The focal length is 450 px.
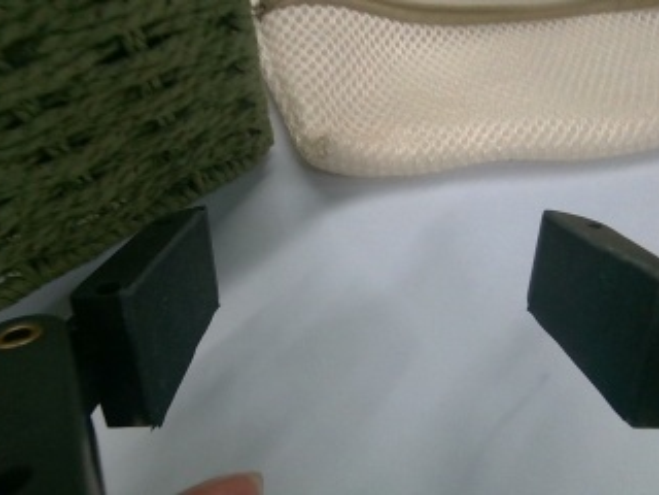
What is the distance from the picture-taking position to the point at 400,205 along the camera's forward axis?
152 millimetres

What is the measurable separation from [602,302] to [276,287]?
0.286ft

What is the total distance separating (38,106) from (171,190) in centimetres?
4.6

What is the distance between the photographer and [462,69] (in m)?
0.176

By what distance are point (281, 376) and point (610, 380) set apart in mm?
80

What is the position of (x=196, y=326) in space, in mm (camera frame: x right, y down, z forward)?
(-27, 16, 91)

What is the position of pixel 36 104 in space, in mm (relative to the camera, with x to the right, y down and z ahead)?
(-61, -30, 94)

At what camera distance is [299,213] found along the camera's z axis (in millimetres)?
148

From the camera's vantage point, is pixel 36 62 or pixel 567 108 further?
pixel 567 108

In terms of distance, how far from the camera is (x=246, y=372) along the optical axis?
0.125 meters

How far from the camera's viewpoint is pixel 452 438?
0.392ft

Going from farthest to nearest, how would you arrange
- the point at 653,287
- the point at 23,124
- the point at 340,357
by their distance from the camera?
the point at 340,357, the point at 23,124, the point at 653,287

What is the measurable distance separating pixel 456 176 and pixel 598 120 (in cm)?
5.6

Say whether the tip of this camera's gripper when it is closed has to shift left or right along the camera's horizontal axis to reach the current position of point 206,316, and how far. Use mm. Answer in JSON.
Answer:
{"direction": "left", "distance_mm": 34}

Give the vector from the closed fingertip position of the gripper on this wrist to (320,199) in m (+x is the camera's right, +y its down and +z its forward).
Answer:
(-0.011, -0.012, 0.044)

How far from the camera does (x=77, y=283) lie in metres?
0.133

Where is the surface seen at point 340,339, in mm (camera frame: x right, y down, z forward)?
(3, 27, 130)

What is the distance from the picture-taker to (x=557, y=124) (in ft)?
0.510

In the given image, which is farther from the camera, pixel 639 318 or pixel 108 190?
pixel 108 190

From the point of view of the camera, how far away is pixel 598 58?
0.595ft

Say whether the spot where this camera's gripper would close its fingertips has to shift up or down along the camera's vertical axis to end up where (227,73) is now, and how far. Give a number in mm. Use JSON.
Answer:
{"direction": "up", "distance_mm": 41}

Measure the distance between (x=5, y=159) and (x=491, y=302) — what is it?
0.432ft

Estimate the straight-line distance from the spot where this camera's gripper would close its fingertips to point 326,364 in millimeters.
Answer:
43

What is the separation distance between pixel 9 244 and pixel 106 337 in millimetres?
65

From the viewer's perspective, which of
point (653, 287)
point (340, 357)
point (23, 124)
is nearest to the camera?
point (653, 287)

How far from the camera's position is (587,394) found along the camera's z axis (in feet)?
0.413

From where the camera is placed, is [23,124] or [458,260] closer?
[23,124]
